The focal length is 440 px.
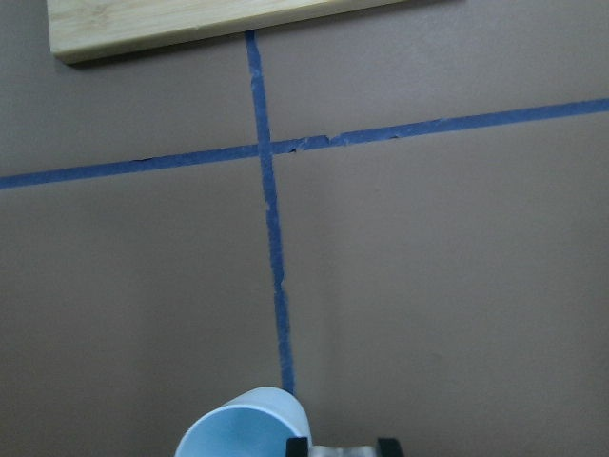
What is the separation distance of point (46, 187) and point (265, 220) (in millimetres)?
178

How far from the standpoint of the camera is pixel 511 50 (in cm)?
32.9

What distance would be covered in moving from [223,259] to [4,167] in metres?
0.20

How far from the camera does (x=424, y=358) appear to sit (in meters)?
0.31

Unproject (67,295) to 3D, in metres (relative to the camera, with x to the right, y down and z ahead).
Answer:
(-0.182, 0.052, 0.336)

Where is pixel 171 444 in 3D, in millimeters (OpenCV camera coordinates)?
(-97, 157, 318)

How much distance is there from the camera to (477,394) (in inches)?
12.02

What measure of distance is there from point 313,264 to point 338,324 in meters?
0.05

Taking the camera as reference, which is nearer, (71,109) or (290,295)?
(290,295)

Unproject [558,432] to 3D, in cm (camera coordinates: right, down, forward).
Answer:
(17.2, 14.0, 29.9)

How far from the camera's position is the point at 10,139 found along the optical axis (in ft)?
1.16

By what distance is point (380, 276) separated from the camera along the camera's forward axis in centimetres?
31.9

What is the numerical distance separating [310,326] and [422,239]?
0.10 m

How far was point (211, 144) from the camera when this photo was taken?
0.34 meters

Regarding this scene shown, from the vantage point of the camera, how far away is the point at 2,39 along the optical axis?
36.5 cm

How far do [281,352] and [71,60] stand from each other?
285 mm

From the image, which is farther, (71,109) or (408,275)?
(71,109)

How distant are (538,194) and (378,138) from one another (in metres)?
0.12

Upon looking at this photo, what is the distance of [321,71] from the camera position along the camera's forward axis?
1.112ft

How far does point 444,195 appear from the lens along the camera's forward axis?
1.054 ft

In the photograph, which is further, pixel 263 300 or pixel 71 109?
pixel 71 109
